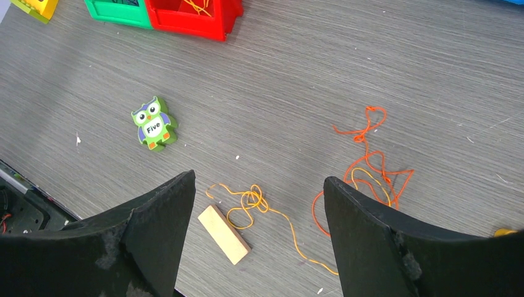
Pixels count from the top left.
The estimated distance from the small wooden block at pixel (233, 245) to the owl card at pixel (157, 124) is 19.5cm.
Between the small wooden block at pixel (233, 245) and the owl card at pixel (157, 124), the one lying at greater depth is the owl card.
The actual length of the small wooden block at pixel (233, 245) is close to 7.3cm.
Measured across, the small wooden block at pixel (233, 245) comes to 2.8cm.
